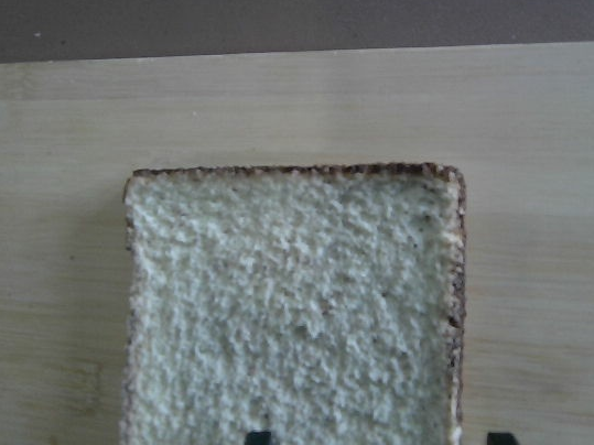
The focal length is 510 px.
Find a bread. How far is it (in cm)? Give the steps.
Position in the image: (300, 299)
Edge pixels: (131, 304), (463, 304)
Apparent span = 463 - 131 = 332 px
True span ≈ 10.9 cm
Distance = focal length × true span / apparent span = 510 × 10.9 / 332 = 16.7 cm
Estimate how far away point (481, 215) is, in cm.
16.1
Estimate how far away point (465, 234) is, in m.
0.158
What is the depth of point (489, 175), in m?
0.163
